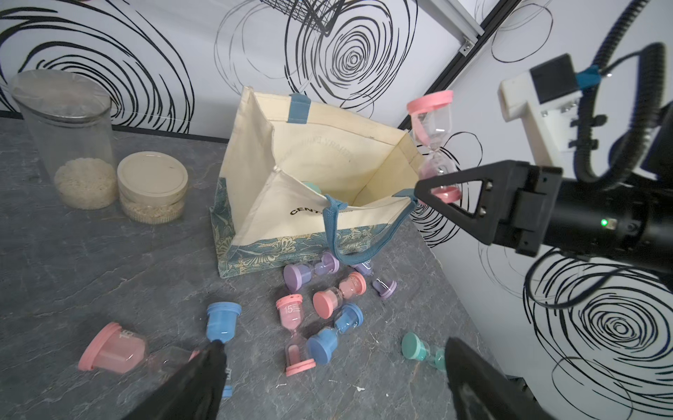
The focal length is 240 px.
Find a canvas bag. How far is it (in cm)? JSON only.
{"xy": [295, 142], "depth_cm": 37.2}
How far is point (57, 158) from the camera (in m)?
0.264
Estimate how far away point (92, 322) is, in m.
0.270
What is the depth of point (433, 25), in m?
0.562
